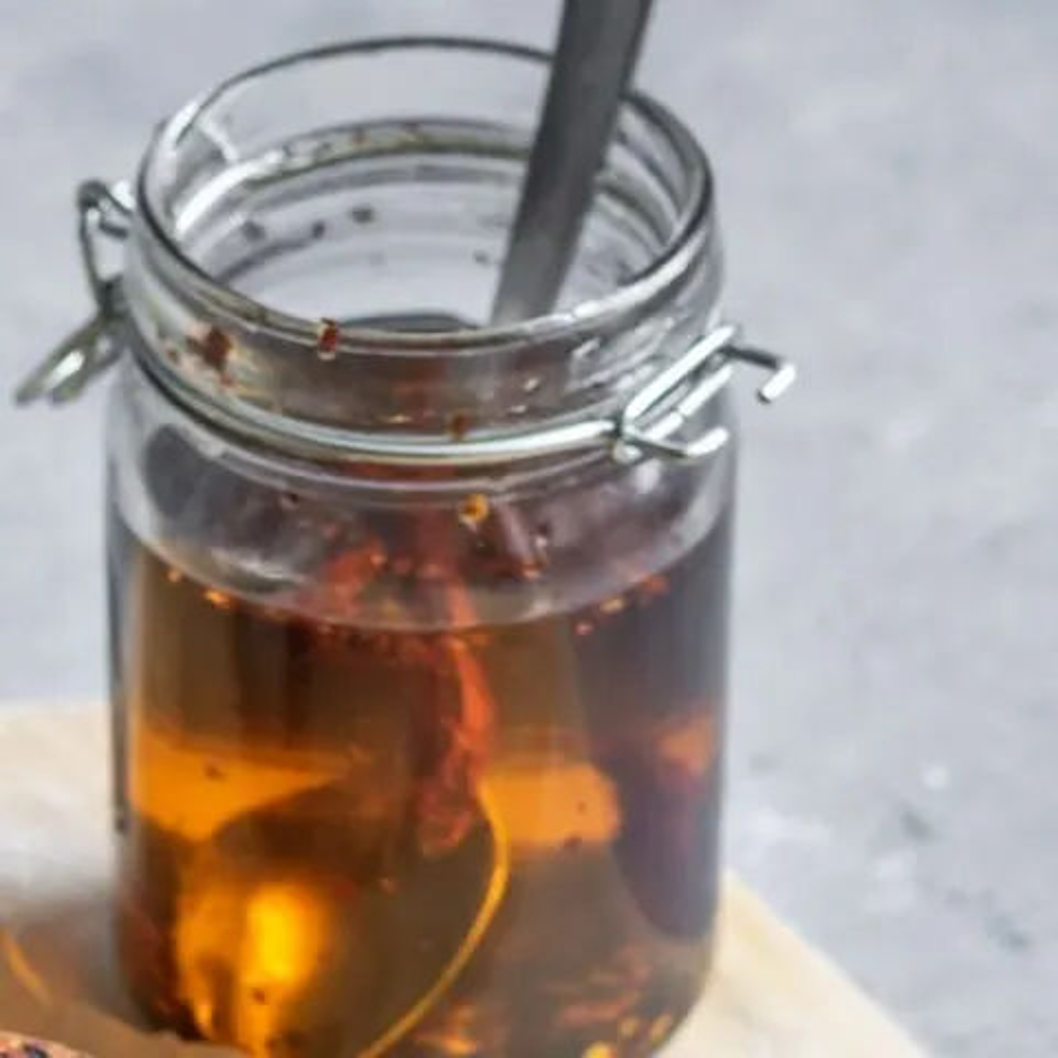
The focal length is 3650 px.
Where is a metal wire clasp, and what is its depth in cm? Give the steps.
Pixel: (106, 298)
Edges: (62, 402), (117, 184)
Size in the image = sqrt((117 - 62)^2 + (402 - 184)^2) = 225 px
Real size ≈ 3.2 cm
Depth = focal length * real size / size in the image = 3650 * 3.2 / 225 = 51.9 cm
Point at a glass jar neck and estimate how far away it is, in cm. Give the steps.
Pixel: (402, 252)
Edges: (128, 252), (719, 256)
Size in the image = sqrt((719 - 128)^2 + (256 - 252)^2) = 591 px
Real size ≈ 8.2 cm
Depth = focal length * real size / size in the image = 3650 * 8.2 / 591 = 50.6 cm
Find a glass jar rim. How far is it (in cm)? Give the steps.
Pixel: (437, 340)
Edges: (137, 190), (706, 239)
Size in the image = sqrt((706 - 137)^2 + (239 - 190)^2) = 571 px
Real size ≈ 7.4 cm
Depth = focal length * real size / size in the image = 3650 * 7.4 / 571 = 47.3 cm
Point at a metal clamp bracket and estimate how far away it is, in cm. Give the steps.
Pixel: (611, 433)
Edges: (82, 327), (770, 400)
Size in the image = sqrt((770 - 82)^2 + (400 - 327)^2) = 692 px
Real size ≈ 9.2 cm
Depth = focal length * real size / size in the image = 3650 * 9.2 / 692 = 48.5 cm
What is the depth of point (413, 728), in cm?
49.2
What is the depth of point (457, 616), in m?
0.49
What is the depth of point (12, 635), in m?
0.67
